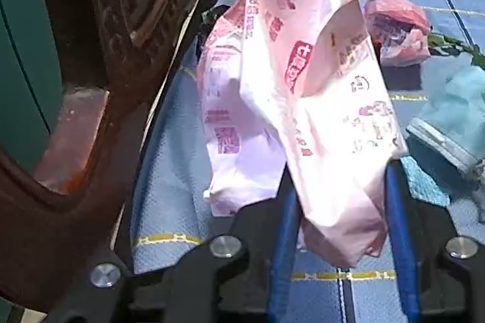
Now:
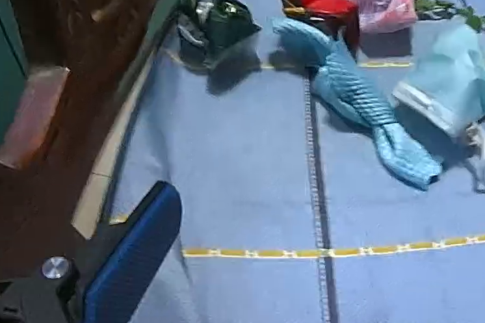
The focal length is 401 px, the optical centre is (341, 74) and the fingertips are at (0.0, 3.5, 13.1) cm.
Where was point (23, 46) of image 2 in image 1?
[58, 59]
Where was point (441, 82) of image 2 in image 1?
[455, 121]
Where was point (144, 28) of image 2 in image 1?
[172, 49]
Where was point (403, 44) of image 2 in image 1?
[413, 78]
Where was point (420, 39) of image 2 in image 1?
[429, 74]
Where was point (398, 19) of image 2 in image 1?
[412, 55]
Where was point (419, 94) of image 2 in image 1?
[433, 131]
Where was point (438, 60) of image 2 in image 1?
[452, 100]
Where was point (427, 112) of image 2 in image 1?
[440, 148]
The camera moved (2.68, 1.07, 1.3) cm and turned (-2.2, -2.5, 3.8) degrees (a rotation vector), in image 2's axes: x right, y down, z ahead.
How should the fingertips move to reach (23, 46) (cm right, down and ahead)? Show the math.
Match in image 1: (58, 59)
Lens distortion: too large to triangulate
Depth by eye ≈ 14.8 cm
Right of the camera ≈ -15.3 cm
Down from the camera ≈ -1.4 cm
From the fingertips = (right, down, depth) - fingertips = (-15.3, -1.4, 14.8) - (0.0, 3.5, 13.1) = (-15.3, -4.9, 1.7) cm
Would the fingertips close on that exact spot? no
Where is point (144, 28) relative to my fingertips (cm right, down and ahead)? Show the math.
Match in image 1: (172, 49)
Lens distortion: too large to triangulate
Depth by eye ≈ 23.6 cm
Right of the camera ≈ -12.8 cm
Down from the camera ≈ -3.0 cm
From the fingertips = (right, down, depth) - fingertips = (-12.8, -3.0, 23.6) - (0.0, 3.5, 13.1) = (-12.8, -6.5, 10.5) cm
Would the fingertips close on that exact spot? no
